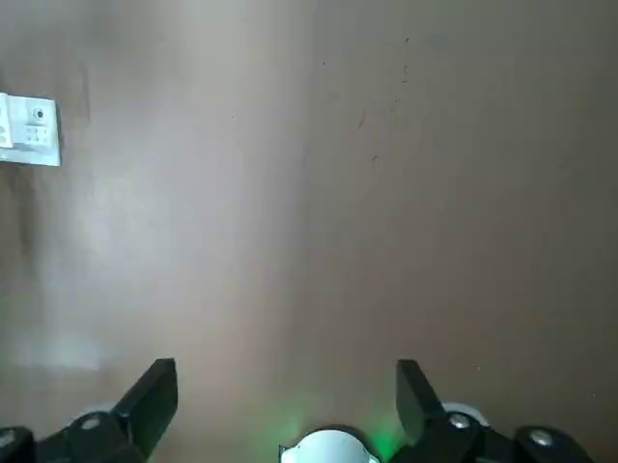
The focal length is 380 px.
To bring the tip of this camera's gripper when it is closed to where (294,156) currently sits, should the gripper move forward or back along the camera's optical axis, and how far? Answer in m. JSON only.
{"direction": "forward", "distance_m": 0.420}

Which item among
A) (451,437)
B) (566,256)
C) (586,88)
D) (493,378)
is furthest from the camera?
(493,378)

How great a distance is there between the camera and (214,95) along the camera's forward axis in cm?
55.7

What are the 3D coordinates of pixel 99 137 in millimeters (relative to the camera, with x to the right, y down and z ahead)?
(-327, -149, 577)

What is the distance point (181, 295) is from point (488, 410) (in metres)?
0.590

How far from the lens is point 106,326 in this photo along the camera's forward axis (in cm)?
66.0

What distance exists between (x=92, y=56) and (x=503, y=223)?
677mm

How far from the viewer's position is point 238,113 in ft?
1.844

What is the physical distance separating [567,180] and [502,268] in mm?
165

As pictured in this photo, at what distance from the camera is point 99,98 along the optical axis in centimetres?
56.3

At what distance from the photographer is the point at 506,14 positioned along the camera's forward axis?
51.7 centimetres

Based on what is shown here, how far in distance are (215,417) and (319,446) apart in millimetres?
200

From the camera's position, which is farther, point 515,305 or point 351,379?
point 351,379

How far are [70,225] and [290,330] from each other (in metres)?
0.408

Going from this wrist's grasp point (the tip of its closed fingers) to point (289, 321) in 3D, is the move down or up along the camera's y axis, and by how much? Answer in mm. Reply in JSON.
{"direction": "down", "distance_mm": 98}

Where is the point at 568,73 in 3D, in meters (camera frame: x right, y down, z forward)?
(0.370, -0.229, 0.533)

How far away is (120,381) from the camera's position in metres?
0.688

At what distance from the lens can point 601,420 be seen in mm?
674

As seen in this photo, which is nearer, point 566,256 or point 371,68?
point 371,68

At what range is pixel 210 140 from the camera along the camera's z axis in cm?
57.3

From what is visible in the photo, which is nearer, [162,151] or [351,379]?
[162,151]

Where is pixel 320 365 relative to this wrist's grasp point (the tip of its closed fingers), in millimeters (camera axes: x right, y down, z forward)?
(26, 181, 510)

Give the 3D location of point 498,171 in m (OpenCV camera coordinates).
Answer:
(0.289, -0.095, 0.571)

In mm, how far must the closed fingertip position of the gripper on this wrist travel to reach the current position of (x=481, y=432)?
81

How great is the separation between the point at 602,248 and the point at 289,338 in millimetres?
533

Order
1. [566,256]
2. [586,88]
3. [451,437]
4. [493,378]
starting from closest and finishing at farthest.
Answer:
1. [451,437]
2. [586,88]
3. [566,256]
4. [493,378]

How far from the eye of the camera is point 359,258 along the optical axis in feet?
2.011
